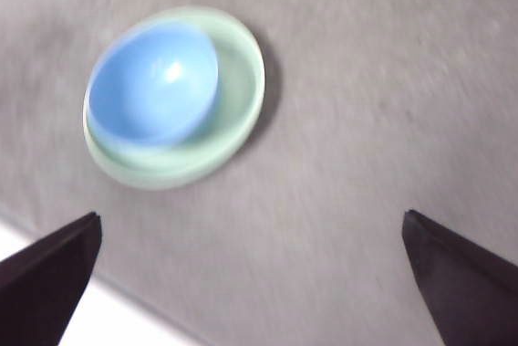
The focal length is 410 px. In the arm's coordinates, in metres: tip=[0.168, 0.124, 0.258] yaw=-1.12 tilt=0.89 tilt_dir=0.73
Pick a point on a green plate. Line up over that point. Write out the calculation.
Green plate: pixel (184, 162)
Going straight down, the gripper lands at: (347, 297)
Error right in the picture: about -0.142 m
Error up in the picture: about 0.121 m
Picture right, in the arm's axes = (cos(yaw), sin(yaw)) = (cos(-1.12), sin(-1.12)) = (0.436, -0.900)
Picture up, in the arm's axes = (-sin(yaw), cos(yaw)) = (0.900, 0.436)
Move = error right * picture right + error up * picture up = -0.142 * (0.436, -0.900) + 0.121 * (0.900, 0.436) = (0.047, 0.181) m
Target = tip + move = (0.168, 0.124) + (0.047, 0.181) = (0.215, 0.305) m
Distance to move = sqrt(0.047^2 + 0.181^2) = 0.187 m
Lined up already (within 0.02 m)? 0.187 >= 0.02, so no
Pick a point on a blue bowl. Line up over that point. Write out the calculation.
Blue bowl: pixel (154, 81)
Going straight down, the gripper lands at: (347, 297)
Error right in the picture: about -0.179 m
Error up in the picture: about 0.215 m
Picture right, in the arm's axes = (cos(yaw), sin(yaw)) = (cos(-1.12), sin(-1.12)) = (0.436, -0.900)
Picture up, in the arm's axes = (-sin(yaw), cos(yaw)) = (0.900, 0.436)
Move = error right * picture right + error up * picture up = -0.179 * (0.436, -0.900) + 0.215 * (0.900, 0.436) = (0.115, 0.255) m
Target = tip + move = (0.168, 0.124) + (0.115, 0.255) = (0.283, 0.379) m
Distance to move = sqrt(0.115^2 + 0.255^2) = 0.280 m
Lined up already (within 0.02 m)? 0.280 >= 0.02, so no
